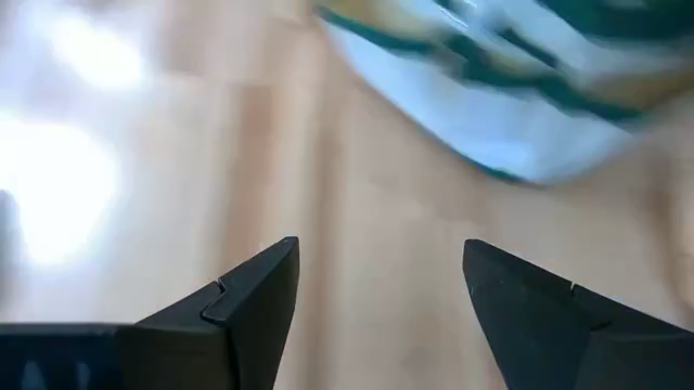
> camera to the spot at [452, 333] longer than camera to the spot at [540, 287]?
yes
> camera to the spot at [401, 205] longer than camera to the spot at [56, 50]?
no
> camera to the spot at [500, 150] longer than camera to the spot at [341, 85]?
no
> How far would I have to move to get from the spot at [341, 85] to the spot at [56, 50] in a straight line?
approx. 305mm
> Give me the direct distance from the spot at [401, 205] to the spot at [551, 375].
approx. 172mm
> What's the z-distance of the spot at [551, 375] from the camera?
approx. 68mm
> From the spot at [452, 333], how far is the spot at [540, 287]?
approx. 147mm
